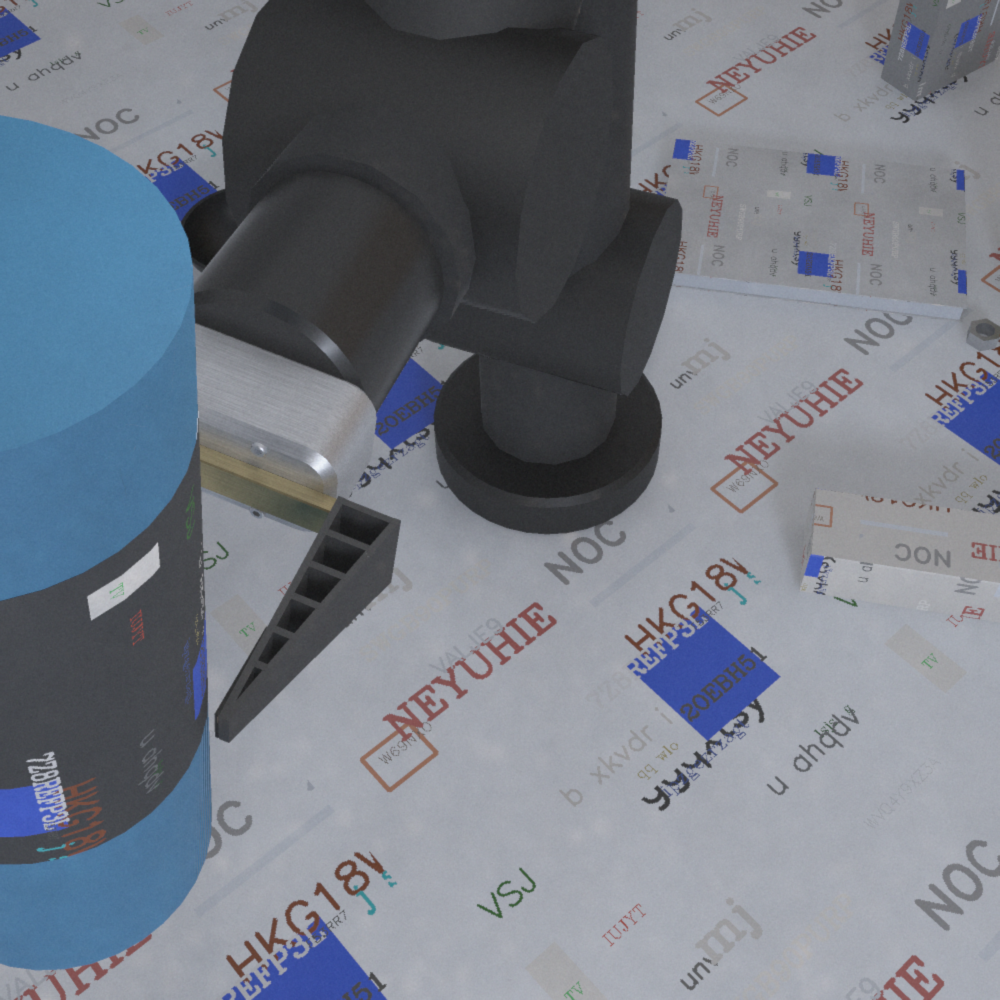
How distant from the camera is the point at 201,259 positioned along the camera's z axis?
0.946m

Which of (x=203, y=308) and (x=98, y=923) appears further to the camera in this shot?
(x=203, y=308)

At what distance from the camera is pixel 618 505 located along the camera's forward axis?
2.649ft

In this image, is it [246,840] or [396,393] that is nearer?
[246,840]

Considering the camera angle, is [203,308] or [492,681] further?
[492,681]

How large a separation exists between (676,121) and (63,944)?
2.766 feet

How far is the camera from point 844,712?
73.7 centimetres

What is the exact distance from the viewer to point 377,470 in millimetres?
845

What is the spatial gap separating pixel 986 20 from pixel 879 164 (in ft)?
0.544

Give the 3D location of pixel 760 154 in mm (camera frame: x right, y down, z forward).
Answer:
(197, -261, 1004)

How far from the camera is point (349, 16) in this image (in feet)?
1.585

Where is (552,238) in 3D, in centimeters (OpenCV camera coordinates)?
(2.0, -10.0, 50.9)

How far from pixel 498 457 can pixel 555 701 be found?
15.5 centimetres

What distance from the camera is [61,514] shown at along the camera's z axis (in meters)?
0.229

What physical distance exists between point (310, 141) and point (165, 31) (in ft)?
2.511

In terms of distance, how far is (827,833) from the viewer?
0.694m

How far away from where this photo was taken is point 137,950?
2.177 feet
